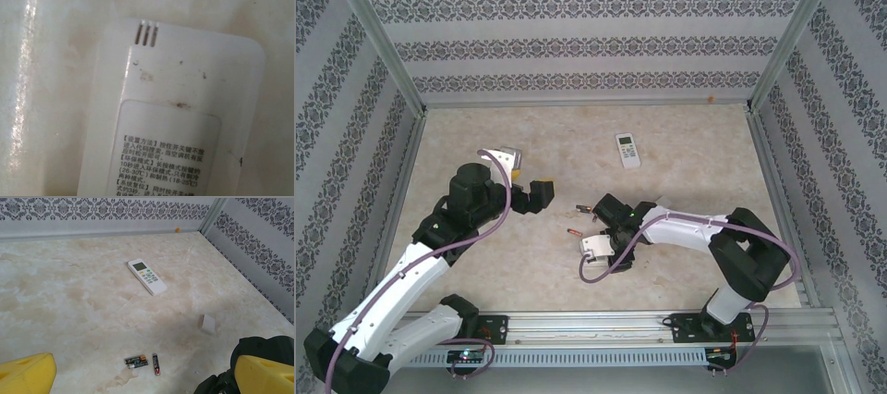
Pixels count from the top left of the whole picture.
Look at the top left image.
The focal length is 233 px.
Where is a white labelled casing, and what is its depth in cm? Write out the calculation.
Location: (168, 127)
Edges: (86, 138), (241, 159)
Apparent span = sqrt((241 - 86)^2 + (159 - 138)^2) = 156 px
Actual span ≈ 5.4 cm
Depth = focal length * actual span / apparent span = 233 * 5.4 / 156 = 8.1 cm
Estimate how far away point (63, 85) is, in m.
0.088
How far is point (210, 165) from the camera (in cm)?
7.9
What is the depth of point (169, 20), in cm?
8.7
